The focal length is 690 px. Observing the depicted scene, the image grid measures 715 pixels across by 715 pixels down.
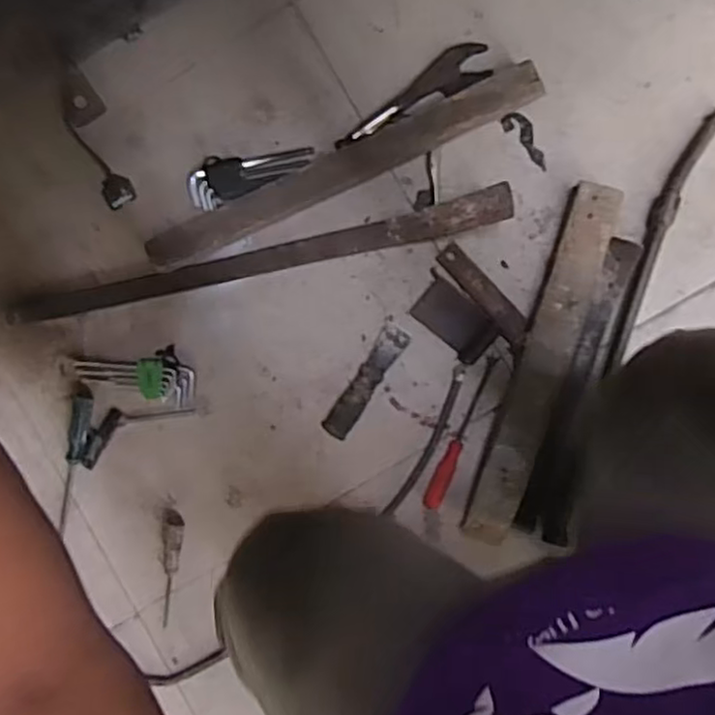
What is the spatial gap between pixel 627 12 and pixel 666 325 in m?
0.396

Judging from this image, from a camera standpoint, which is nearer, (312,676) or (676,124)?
(312,676)

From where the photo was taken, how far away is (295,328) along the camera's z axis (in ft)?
2.993

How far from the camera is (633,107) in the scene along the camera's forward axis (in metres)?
0.866

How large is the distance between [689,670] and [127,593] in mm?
786

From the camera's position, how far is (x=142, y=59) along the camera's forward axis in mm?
913

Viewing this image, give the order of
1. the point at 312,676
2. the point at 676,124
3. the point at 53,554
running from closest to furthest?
1. the point at 53,554
2. the point at 312,676
3. the point at 676,124

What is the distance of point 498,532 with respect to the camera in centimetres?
83.2

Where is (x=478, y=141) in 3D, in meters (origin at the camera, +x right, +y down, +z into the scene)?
(0.155, -0.275, 0.889)

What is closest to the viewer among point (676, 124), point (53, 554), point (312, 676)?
point (53, 554)

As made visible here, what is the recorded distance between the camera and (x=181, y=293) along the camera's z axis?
92.3 cm

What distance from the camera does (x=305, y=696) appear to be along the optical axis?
0.542 m

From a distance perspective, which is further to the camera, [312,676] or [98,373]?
[98,373]

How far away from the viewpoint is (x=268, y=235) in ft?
2.993

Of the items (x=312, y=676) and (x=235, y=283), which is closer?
(x=312, y=676)

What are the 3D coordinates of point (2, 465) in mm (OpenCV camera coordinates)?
(-180, 55, 352)

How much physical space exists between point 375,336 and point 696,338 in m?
0.444

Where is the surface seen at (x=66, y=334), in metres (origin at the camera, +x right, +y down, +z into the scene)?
(-0.397, -0.031, 0.951)

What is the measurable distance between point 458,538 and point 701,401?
1.374ft

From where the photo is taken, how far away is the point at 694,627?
12.53 inches

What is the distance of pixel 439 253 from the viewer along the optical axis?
35.11 inches

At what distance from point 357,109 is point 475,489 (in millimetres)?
514

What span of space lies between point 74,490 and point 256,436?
258 mm
